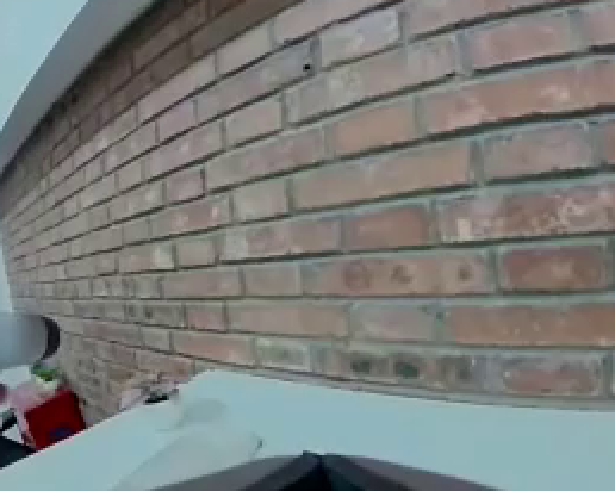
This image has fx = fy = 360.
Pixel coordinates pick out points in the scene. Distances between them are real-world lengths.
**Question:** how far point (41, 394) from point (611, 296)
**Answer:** 157.5 centimetres

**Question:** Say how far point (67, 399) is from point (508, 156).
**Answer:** 145.8 centimetres

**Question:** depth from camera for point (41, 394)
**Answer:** 107.9 centimetres

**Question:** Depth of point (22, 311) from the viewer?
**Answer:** 142.0 centimetres

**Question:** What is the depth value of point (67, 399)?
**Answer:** 109.3 centimetres

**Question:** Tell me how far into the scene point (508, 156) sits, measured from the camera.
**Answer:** 32.7 centimetres

